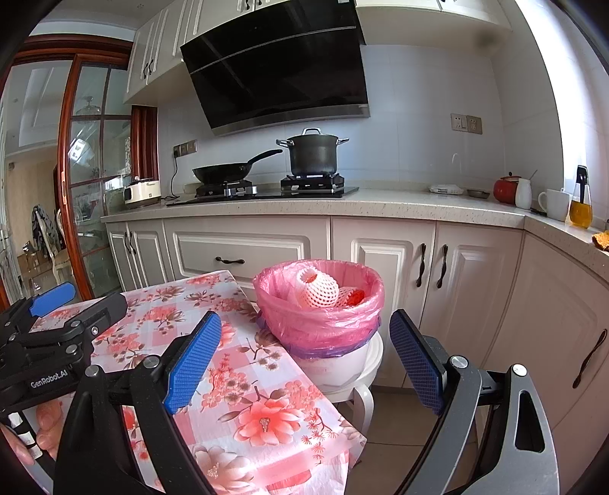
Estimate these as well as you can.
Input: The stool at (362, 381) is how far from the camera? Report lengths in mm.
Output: 470 millimeters
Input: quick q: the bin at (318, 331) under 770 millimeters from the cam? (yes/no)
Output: yes
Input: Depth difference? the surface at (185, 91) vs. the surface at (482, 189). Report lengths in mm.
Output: 364 millimeters
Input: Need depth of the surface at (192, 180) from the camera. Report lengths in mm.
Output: 1482 millimeters
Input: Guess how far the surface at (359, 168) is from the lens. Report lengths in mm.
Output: 1119 millimeters
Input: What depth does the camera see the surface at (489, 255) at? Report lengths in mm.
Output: 523 millimeters
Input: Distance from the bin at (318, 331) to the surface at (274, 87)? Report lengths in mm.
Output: 1108 millimeters
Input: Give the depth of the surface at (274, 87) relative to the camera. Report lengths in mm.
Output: 935 millimeters
